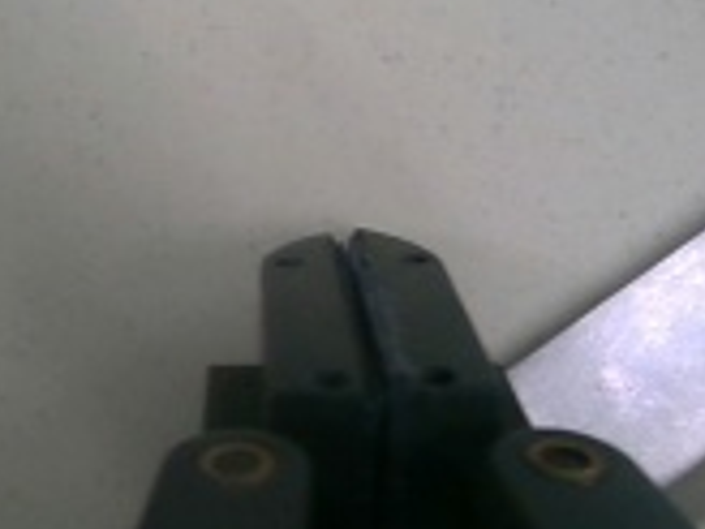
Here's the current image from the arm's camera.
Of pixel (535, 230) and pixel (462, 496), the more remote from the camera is pixel (535, 230).
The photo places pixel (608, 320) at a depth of 111 mm.
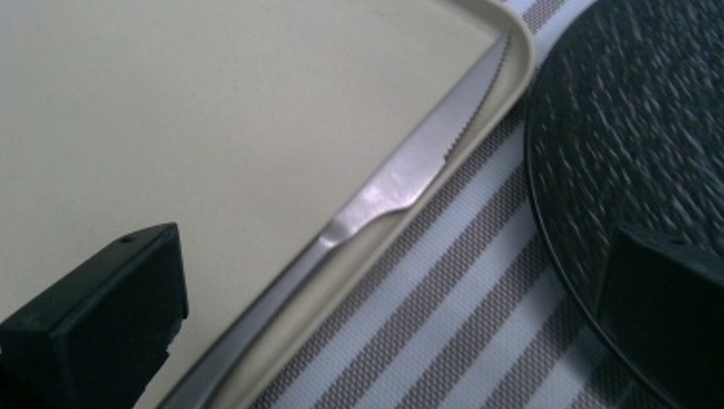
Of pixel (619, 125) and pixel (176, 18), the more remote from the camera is pixel (176, 18).
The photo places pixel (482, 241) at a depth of 170 mm.
